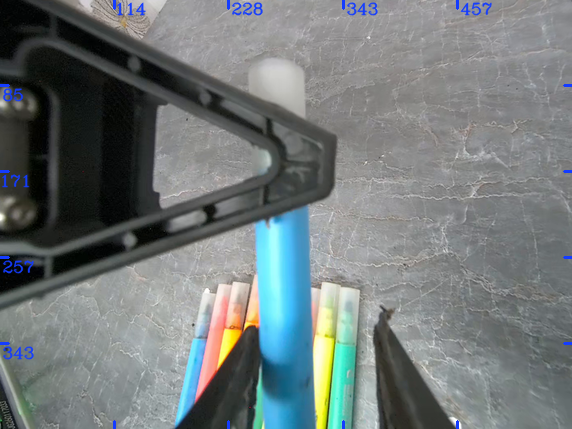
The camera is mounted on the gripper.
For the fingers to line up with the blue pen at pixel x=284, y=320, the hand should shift 0.8 centimetres to the left.
